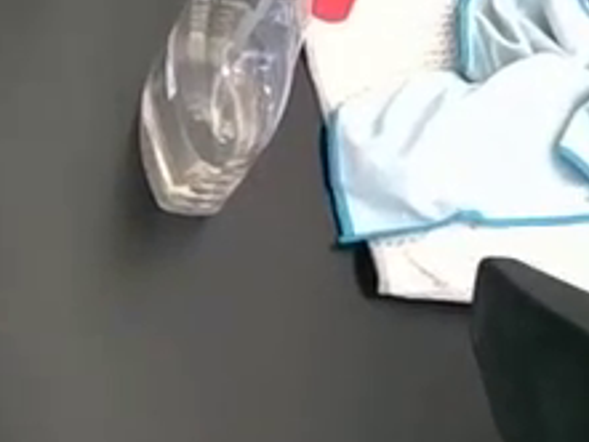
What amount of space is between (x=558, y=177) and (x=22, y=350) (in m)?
0.339

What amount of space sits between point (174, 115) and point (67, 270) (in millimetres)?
106

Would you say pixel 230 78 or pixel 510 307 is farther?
pixel 230 78

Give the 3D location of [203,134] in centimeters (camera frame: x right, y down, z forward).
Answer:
(-4.6, -4.3, 42.6)

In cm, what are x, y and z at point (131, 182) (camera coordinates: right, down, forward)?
(-9.6, -2.3, 49.6)

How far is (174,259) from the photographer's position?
1.607 feet

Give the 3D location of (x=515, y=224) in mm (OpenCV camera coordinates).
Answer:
(128, 1, 545)

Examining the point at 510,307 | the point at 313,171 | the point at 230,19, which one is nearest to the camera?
the point at 510,307

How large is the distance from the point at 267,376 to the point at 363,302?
76 mm

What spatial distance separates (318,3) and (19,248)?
239mm

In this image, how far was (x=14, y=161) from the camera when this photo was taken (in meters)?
0.474

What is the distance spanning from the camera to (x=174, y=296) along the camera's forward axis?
1.584 feet

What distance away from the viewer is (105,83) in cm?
51.1

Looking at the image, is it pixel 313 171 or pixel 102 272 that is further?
pixel 313 171

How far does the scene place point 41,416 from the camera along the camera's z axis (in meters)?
0.436

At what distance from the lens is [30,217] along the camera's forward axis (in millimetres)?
467

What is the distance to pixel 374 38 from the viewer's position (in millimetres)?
587

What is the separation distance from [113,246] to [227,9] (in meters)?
0.160

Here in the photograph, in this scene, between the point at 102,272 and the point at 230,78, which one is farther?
the point at 102,272

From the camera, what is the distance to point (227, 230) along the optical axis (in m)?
0.508

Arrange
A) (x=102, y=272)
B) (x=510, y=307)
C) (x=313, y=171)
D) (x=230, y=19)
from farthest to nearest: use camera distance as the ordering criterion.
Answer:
(x=313, y=171) > (x=102, y=272) > (x=230, y=19) > (x=510, y=307)

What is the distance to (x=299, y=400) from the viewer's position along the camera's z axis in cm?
48.9

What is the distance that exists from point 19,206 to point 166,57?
0.119m
